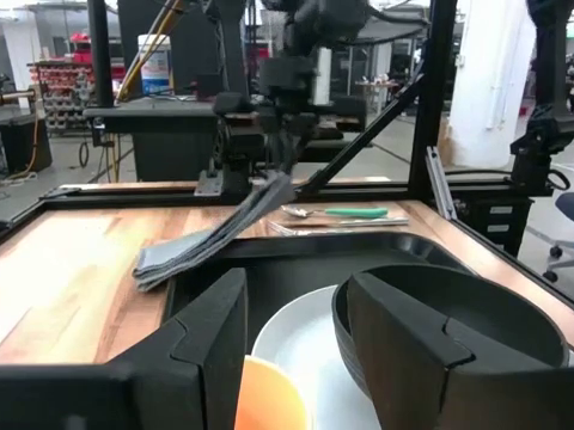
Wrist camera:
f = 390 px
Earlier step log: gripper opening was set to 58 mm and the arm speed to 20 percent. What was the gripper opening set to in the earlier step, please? 58 mm
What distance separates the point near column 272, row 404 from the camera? The point near column 272, row 404 sits 21.1 centimeters from the camera.
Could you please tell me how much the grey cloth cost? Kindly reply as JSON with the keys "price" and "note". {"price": null, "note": "The price of the cloth can't be told from a photo."}
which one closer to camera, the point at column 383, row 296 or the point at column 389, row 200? Between the point at column 383, row 296 and the point at column 389, row 200, the one closer to the camera is the point at column 383, row 296.
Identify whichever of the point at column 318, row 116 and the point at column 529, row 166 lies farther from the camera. From the camera's viewpoint, the farther of the point at column 318, row 116 and the point at column 529, row 166 is the point at column 529, row 166.
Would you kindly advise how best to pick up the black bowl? Grip it gently by the rim with one finger inside and one outside, then lift it slowly and keep it level.
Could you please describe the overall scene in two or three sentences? A wooden-topped table with a black frame stands in what looks like a workshop or lab, and a robot arm at the far side is holding a grey cloth. Dishes and utensils are gathered on the table, and the dark fingers of a gripper are visible in the foreground. Shelving and other equipment can be seen in the background.
